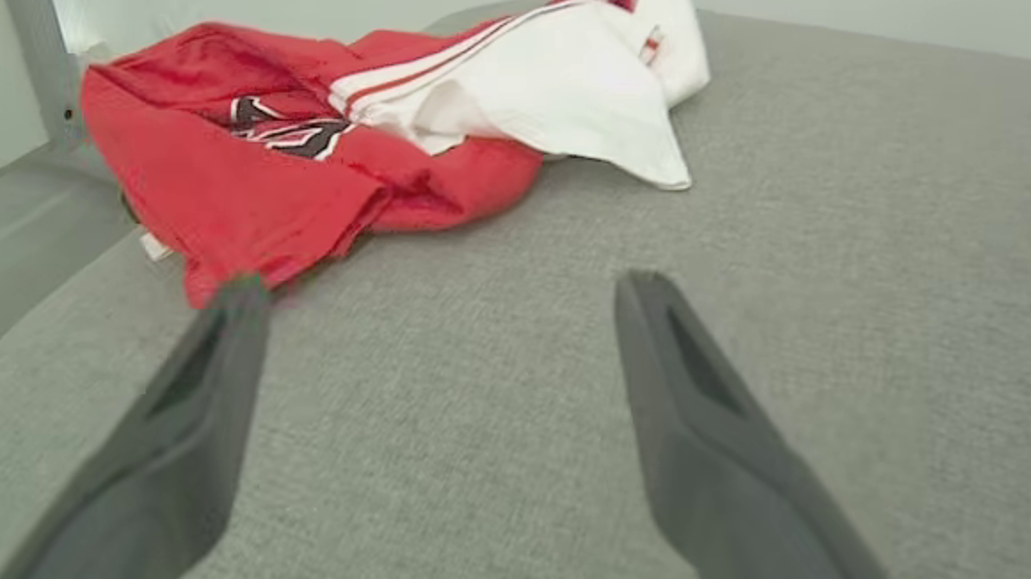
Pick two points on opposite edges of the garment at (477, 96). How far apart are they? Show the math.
Actual size ≈ 25.4 cm
Endpoints: (121, 183), (699, 42)
Size in pixels = √((699 − 121)² + (183 − 42)²) = 595 px
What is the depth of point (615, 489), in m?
0.231
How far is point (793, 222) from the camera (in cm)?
30.7
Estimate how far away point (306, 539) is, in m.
0.233
